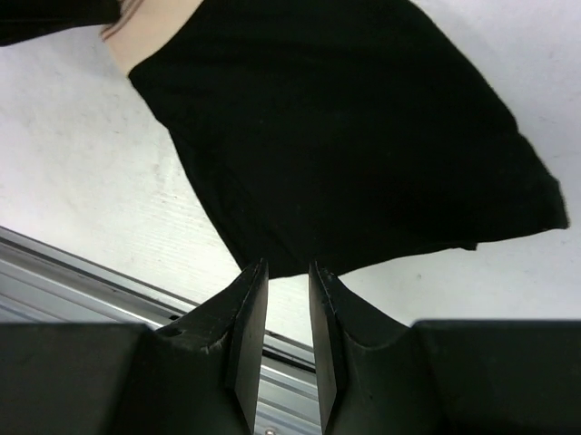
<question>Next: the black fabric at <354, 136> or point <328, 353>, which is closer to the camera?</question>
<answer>Should be point <328, 353>.</answer>
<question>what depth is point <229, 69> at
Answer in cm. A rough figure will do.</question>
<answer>21 centimeters.</answer>
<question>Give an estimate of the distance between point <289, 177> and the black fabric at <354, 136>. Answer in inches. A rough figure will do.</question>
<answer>approx 2 inches</answer>
